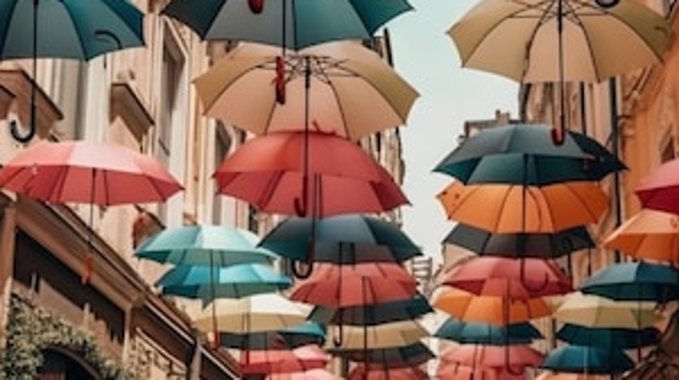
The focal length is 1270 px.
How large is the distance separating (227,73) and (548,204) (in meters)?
4.69

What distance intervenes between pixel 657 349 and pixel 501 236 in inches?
172

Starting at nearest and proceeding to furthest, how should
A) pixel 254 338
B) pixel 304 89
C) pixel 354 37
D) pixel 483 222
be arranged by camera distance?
pixel 354 37 → pixel 304 89 → pixel 483 222 → pixel 254 338

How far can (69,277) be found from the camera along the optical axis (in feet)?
46.7

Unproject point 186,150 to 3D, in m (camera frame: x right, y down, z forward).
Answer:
(-2.44, -0.64, 20.56)

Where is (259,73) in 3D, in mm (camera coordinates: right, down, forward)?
(-711, -1037, 11349)

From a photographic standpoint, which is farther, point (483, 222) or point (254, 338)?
point (254, 338)

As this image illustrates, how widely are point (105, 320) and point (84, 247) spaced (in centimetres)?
184

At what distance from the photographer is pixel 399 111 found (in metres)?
11.4

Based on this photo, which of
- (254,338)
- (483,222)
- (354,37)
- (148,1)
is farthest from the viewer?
(254,338)

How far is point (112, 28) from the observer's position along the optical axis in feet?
31.6

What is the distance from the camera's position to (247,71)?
11.3 metres

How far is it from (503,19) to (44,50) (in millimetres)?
3820

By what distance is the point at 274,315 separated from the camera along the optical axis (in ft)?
58.0

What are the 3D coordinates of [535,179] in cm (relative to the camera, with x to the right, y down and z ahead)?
(199, -10, 1282)

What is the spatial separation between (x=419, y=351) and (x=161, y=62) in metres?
8.81

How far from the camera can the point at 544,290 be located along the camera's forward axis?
1622 centimetres

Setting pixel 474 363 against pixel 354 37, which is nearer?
pixel 354 37

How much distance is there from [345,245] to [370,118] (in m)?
4.24

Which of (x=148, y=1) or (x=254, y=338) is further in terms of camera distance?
(x=254, y=338)

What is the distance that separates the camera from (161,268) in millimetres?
18902

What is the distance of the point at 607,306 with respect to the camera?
1684cm

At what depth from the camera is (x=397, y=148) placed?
65.0m
